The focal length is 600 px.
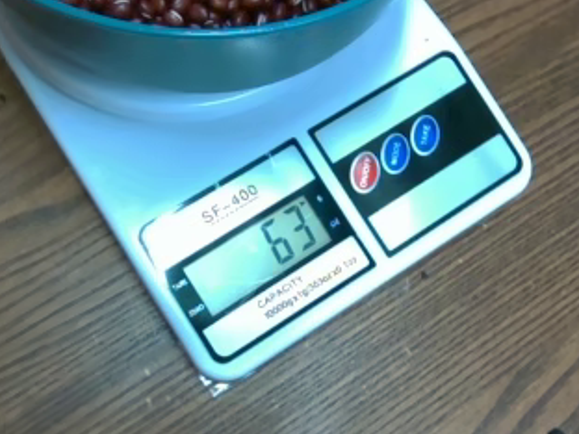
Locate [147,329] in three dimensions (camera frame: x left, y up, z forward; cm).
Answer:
(5.3, -4.2, 21.9)

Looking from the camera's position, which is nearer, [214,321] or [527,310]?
[214,321]

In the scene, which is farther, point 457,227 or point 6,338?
point 457,227

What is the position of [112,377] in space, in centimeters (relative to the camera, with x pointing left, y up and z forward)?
(6.5, -5.9, 21.2)

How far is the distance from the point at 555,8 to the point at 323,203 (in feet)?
0.499

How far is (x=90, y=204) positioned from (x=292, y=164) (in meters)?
0.080

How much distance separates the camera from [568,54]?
0.919ft

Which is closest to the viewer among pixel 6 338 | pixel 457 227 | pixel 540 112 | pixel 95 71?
pixel 95 71

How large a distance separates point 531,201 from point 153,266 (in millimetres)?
156

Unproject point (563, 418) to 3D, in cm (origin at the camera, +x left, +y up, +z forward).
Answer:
(-10.4, -7.7, 23.1)

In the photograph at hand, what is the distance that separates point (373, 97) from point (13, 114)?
0.142 metres

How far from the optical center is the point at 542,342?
23.9 cm

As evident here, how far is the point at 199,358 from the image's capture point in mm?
204

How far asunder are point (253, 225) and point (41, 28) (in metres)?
0.094

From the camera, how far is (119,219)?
210mm

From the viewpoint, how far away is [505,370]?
0.234m

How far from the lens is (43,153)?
23.4 cm

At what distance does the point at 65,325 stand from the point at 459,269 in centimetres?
15.3

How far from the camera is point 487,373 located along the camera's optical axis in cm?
23.2

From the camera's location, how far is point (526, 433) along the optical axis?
0.746ft

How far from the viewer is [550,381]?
0.770 ft

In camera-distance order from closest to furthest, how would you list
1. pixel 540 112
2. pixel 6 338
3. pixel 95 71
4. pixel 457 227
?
pixel 95 71
pixel 6 338
pixel 457 227
pixel 540 112

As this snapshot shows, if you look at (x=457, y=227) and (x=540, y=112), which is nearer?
(x=457, y=227)
